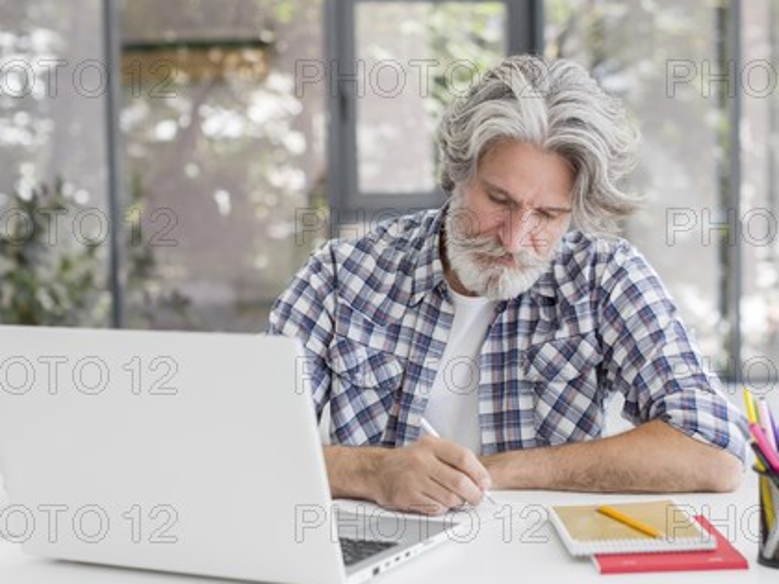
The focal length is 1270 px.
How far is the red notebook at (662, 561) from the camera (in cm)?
135.2
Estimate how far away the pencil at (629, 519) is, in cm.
149.3
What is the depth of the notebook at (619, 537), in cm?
146.8
